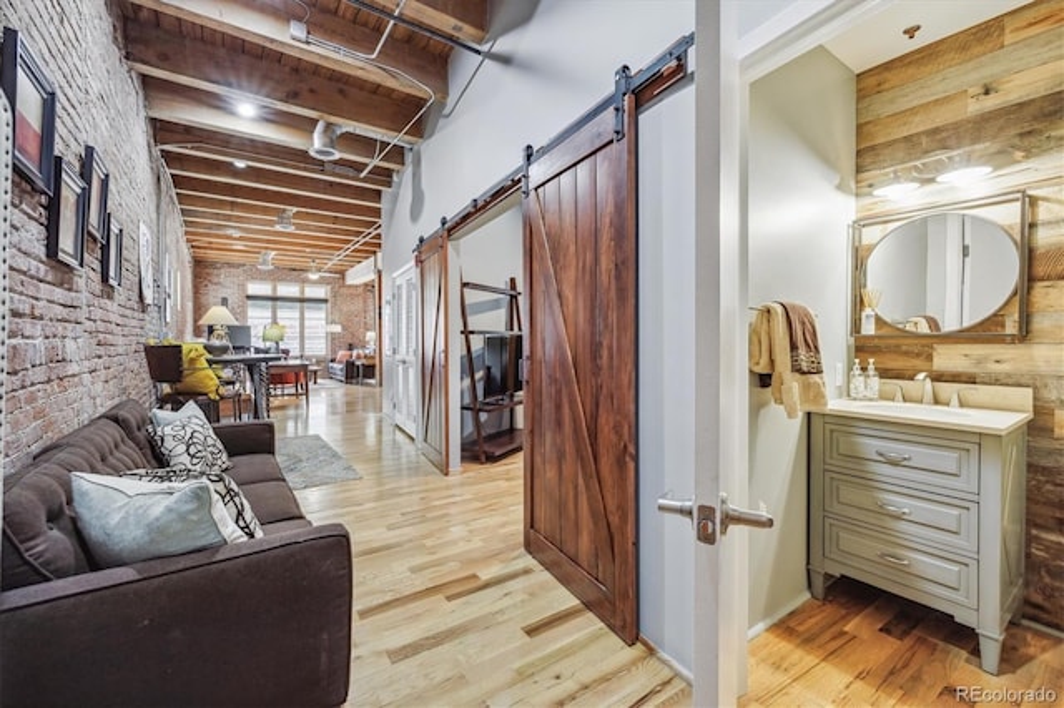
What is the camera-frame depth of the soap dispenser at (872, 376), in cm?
242.8
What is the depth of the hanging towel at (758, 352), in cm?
184.2
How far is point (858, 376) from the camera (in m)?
2.45
